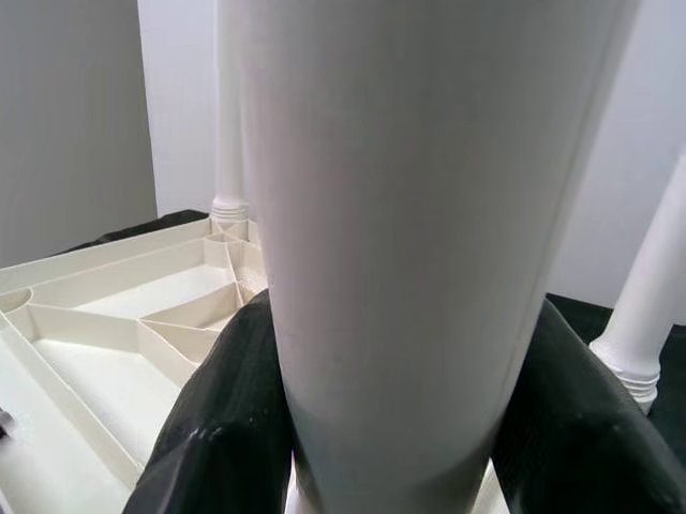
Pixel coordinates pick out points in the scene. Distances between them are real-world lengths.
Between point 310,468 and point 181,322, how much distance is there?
0.34 m

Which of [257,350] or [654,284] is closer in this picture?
[257,350]

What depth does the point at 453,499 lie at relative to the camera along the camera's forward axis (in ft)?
0.22

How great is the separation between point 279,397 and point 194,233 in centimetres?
52.1

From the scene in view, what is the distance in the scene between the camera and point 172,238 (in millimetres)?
521

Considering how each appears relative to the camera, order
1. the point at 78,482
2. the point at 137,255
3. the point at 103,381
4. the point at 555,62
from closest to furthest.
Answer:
1. the point at 555,62
2. the point at 78,482
3. the point at 103,381
4. the point at 137,255

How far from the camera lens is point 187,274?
49.2 centimetres

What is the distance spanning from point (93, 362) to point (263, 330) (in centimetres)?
32.2

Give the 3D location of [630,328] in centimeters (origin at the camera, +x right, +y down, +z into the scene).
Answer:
(20.9, 5.8, 31.3)

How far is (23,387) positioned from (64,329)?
66mm

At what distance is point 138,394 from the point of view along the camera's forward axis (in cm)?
30.0

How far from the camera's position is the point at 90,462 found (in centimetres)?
24.0

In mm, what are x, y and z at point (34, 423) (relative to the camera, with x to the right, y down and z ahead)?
(-187, 106, 260)

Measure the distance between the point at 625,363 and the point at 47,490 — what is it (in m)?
0.37

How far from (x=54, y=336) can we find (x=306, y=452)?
14.26 inches

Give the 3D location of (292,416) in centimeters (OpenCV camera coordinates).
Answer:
(-0.8, 2.4, 6.3)

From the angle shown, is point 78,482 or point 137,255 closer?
point 78,482

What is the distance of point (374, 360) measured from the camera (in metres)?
0.05

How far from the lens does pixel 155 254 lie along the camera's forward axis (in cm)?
48.4

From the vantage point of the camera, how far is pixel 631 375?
12.41 inches

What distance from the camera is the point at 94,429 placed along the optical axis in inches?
10.06

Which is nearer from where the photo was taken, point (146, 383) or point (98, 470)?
point (98, 470)

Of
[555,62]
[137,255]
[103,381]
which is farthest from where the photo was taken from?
[137,255]
